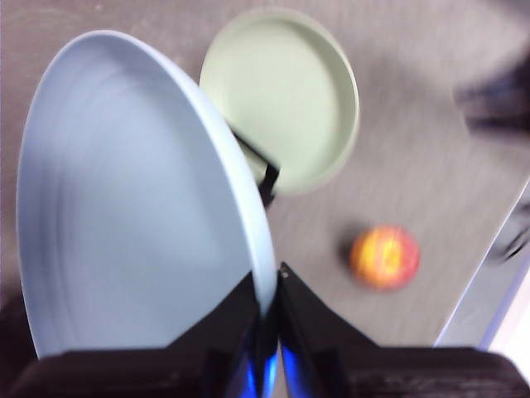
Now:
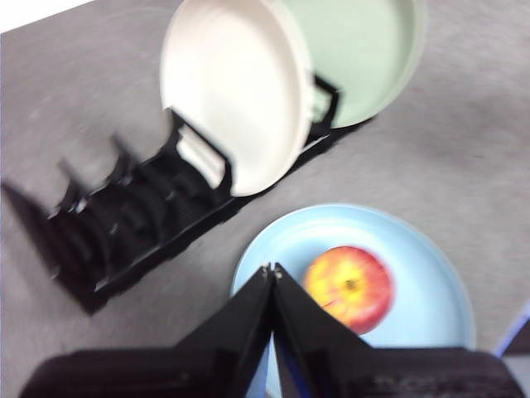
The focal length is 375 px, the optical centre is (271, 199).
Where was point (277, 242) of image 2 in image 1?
hidden
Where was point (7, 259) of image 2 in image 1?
out of view
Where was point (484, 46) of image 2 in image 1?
[410, 65]
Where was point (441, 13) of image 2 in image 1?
[373, 20]
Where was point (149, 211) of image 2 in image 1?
hidden
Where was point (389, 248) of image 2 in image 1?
hidden
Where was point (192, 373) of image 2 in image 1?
on the gripper
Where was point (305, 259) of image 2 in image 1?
hidden
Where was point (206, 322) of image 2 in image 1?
on the gripper
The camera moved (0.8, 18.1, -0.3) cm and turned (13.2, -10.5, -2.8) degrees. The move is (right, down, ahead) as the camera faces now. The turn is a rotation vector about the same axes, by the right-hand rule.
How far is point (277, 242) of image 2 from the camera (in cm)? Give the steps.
Same point in image 1: hidden, so can't triangulate
Depth ≈ 37.7 cm
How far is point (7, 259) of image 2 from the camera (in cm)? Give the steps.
Same point in image 1: out of view, so can't triangulate
Depth ≈ 37.8 cm
